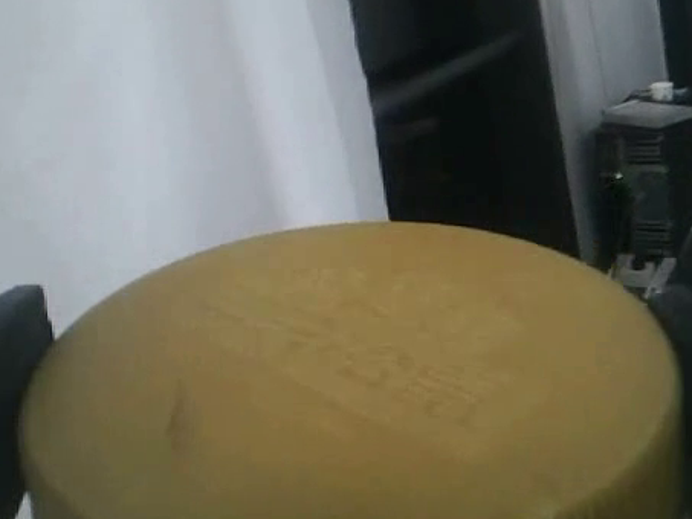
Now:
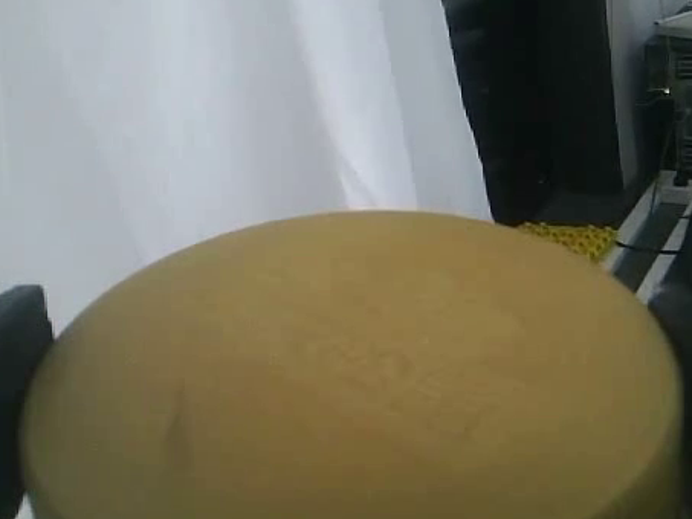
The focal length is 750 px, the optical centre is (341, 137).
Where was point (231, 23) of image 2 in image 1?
[187, 119]
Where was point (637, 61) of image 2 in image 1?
[588, 148]
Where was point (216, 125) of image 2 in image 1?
[172, 220]
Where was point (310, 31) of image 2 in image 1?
[266, 125]
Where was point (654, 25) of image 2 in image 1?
[601, 113]
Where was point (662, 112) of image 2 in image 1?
[615, 197]
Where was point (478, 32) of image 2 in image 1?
[435, 122]
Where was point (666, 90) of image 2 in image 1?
[618, 175]
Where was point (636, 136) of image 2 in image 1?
[592, 221]
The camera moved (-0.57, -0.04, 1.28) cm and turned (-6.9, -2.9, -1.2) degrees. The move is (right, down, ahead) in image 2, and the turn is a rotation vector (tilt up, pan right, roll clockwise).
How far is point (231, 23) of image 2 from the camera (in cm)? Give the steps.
Same point in image 1: (187, 119)
Lens distortion: small
Without the rotation = (187, 119) rotated by (6.9, 2.9, 1.2) degrees = (226, 26)
Shift in x = 226 - 231 = -5 px, too small to triangulate
Estimated depth ≈ 60.9 cm
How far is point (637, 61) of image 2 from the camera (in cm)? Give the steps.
Same point in image 1: (588, 148)
Lens distortion: small
Without the rotation = (588, 148) rotated by (6.9, 2.9, 1.2) degrees = (633, 62)
Shift in x = 633 - 637 = -4 px, too small to triangulate
Estimated depth ≈ 228.8 cm
